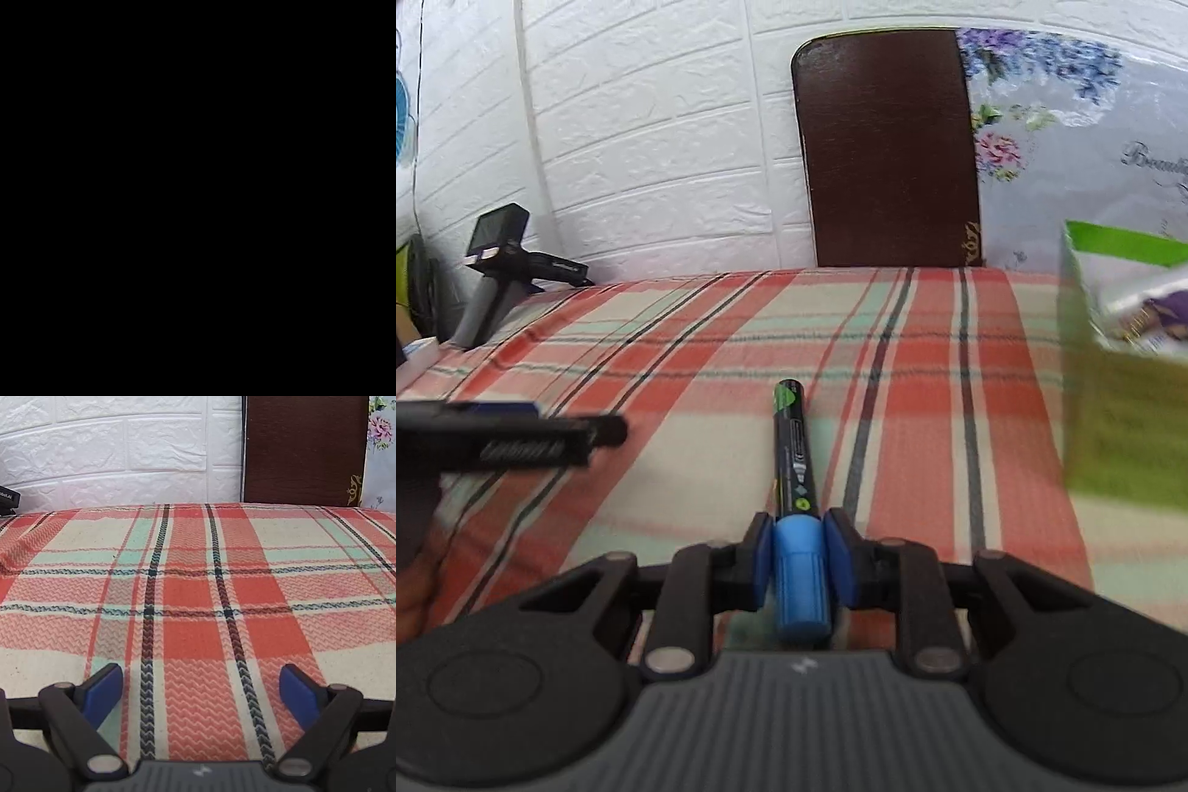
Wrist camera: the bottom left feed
which one closer to camera, the point at 281,488 or the point at 205,543?
The point at 205,543.
Estimate depth: the point at 255,427.
357 mm.
From this vantage point, how far off is the point at 261,602?
208 mm.
From the camera, how far is the point at 319,486?
396 mm.
How long would a straight line from the point at 261,602 to the point at 22,450 be?
367 mm.
how far the point at 205,543 from the point at 319,486
217 mm.
Is it the point at 22,450 or the point at 238,690 that's closer to the camera?
The point at 238,690.
